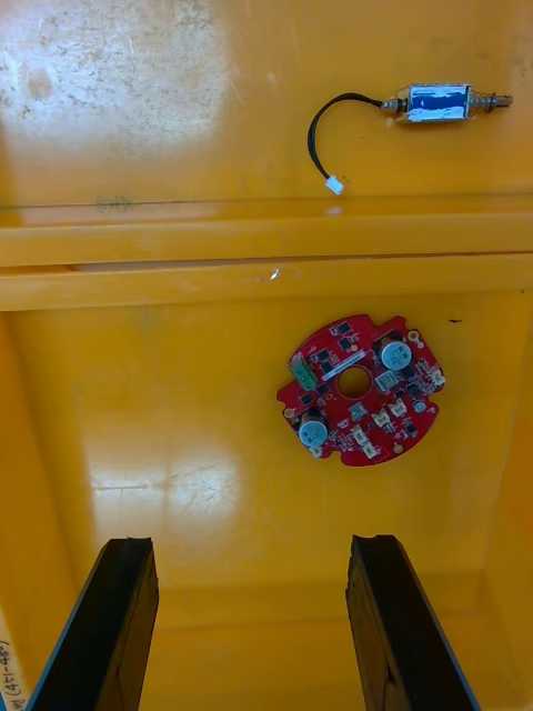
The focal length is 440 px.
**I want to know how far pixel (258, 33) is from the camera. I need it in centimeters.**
Somewhere near 20.0cm.

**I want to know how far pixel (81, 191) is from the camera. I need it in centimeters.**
Somewhere near 22.2cm.

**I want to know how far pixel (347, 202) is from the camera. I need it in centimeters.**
Somewhere near 22.4cm.

